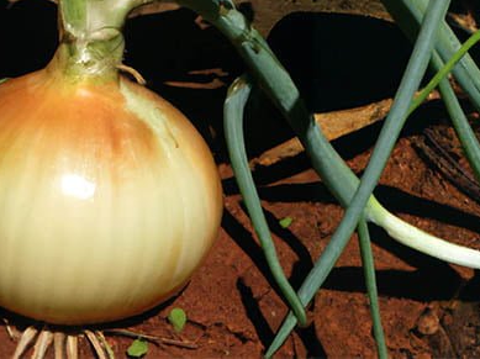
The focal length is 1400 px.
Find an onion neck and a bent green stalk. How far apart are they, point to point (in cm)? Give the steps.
Onion neck: pixel (88, 37), depth: about 46.5 cm
Bent green stalk: pixel (251, 190), depth: about 47.3 cm
Difference in the image plane: about 7.4 cm
Depth difference = 47.3 - 46.5 = 0.8 cm
Distance = sqrt(difference in the image plane^2 + depth difference^2) = sqrt(7.4^2 + 0.8^2) = 7.4 cm
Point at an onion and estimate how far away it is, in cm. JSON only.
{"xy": [73, 198], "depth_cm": 44.6}
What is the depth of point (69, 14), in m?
0.465
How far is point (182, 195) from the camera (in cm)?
46.7
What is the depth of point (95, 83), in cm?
46.8
